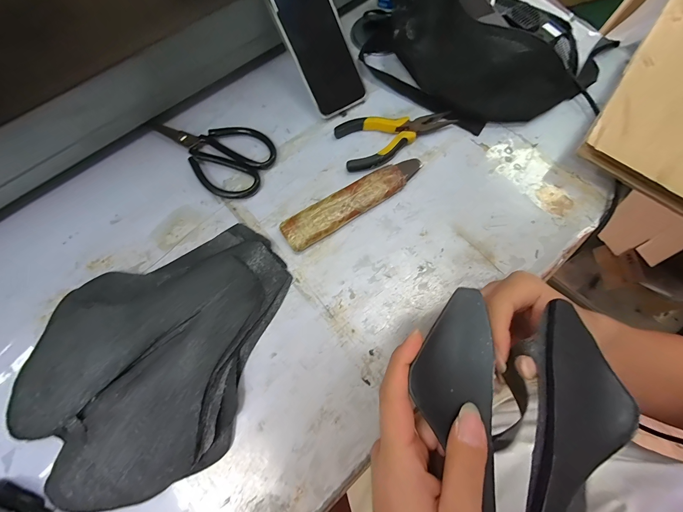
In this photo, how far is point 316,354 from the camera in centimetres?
30.5

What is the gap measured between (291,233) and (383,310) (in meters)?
0.134

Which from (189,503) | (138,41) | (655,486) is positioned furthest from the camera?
(138,41)

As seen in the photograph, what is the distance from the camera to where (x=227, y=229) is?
344mm

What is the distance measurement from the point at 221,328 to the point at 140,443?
0.386ft

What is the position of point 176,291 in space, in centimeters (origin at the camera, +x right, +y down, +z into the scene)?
(-17.6, 3.7, 30.9)

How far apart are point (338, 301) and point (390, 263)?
74mm

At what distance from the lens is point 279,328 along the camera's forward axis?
0.313 metres

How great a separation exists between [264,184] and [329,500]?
13.41 inches

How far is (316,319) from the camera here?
314 mm

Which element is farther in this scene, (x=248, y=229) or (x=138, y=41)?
(x=138, y=41)

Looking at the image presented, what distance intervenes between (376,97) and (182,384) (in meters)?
0.420

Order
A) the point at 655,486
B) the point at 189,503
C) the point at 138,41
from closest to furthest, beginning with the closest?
the point at 189,503 → the point at 655,486 → the point at 138,41

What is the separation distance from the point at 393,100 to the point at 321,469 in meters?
0.445

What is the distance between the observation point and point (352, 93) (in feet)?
1.267

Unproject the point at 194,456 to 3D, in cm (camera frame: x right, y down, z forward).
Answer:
(-13.4, 18.3, 26.4)

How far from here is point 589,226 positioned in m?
0.347

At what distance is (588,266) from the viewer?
102.1 cm

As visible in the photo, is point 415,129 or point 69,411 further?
point 415,129

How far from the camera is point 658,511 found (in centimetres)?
27.5

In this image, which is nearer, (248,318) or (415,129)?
(248,318)

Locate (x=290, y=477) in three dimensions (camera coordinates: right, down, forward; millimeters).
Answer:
(-47, 207, 270)

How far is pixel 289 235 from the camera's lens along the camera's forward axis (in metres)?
0.328
